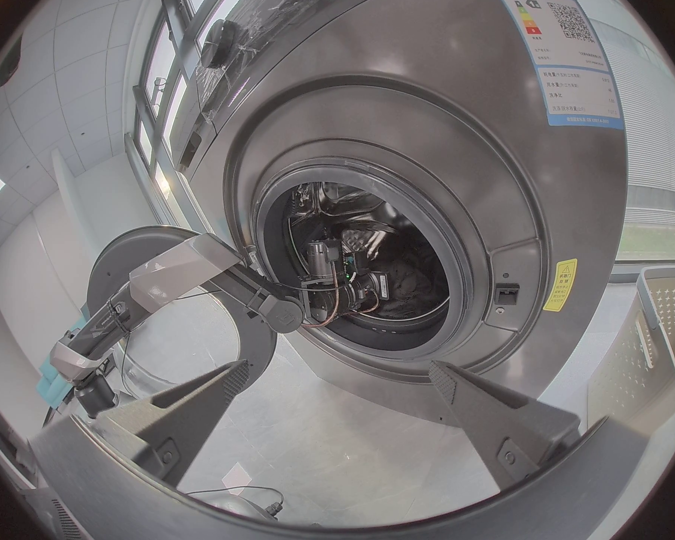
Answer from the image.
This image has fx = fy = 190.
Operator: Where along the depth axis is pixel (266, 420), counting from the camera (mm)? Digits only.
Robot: 560
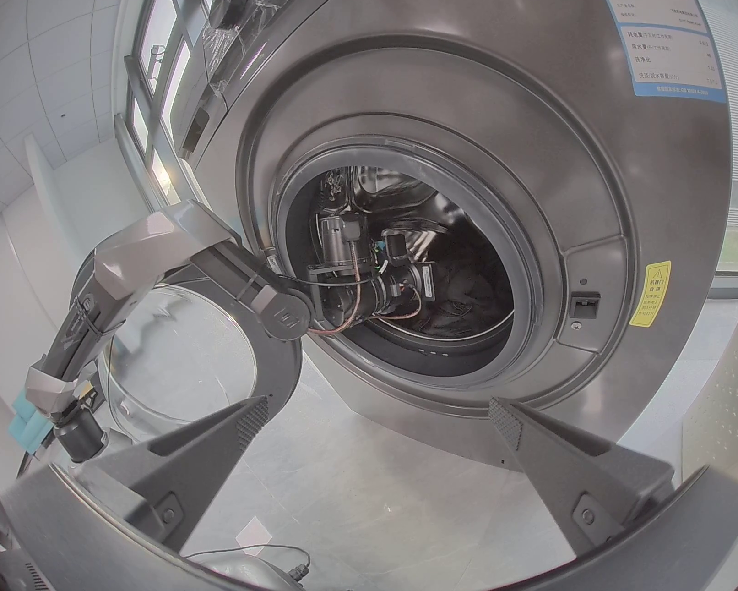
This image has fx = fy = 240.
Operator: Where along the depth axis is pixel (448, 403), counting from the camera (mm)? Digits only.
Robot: 338
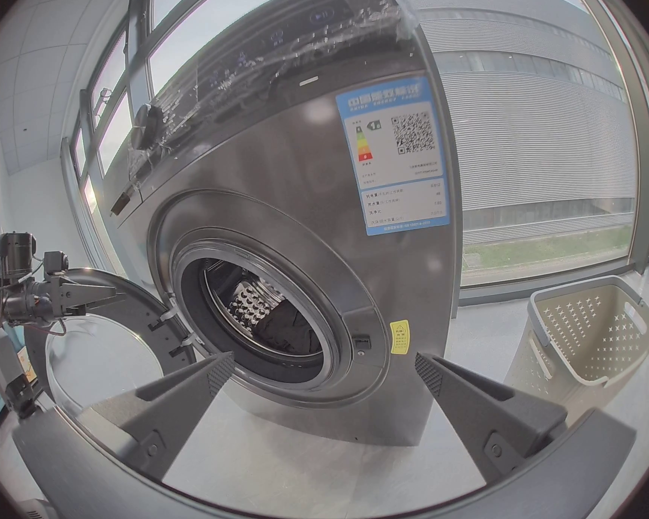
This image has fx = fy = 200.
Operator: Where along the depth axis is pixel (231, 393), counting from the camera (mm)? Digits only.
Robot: 497
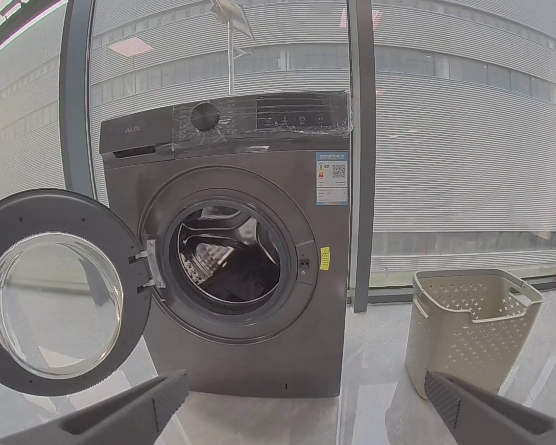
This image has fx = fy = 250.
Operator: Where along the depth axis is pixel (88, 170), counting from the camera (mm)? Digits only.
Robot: 1265
